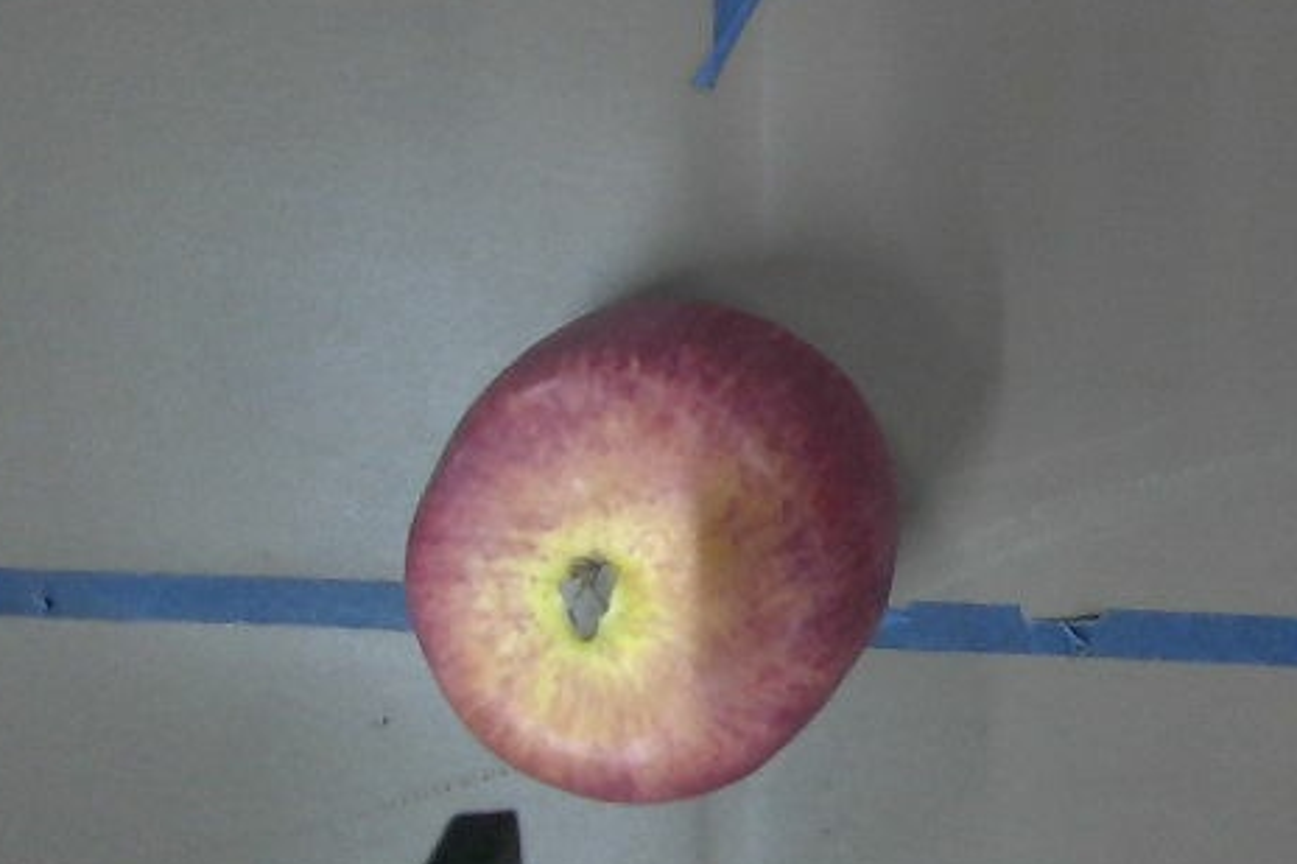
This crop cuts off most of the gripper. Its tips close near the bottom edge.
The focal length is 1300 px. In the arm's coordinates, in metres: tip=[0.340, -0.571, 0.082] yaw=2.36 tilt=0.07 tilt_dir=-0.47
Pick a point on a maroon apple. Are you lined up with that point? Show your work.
Maroon apple: at (649, 563)
Spot straight below the gripper: (907, 612)
Error right in the picture ≈ -0.035 m
Error up in the picture ≈ 0.029 m
Picture right, in the arm's axes = (cos(yaw), sin(yaw)) = (cos(2.36), sin(2.36)) = (-0.710, 0.704)
Picture up, in the arm's axes = (-sin(yaw), cos(yaw)) = (-0.704, -0.710)
Move = error right × picture right + error up × picture up = -0.035 × (-0.710, 0.704) + 0.029 × (-0.704, -0.710) = (0.004, -0.045) m
Goal = tip + move = (0.340, -0.571) + (0.004, -0.045) = (0.344, -0.616) m
Length of the move = √(0.004² + (-0.045)²) = 0.045 m
Lined up (within 0.02 m)? 0.045 ≥ 0.02, so no
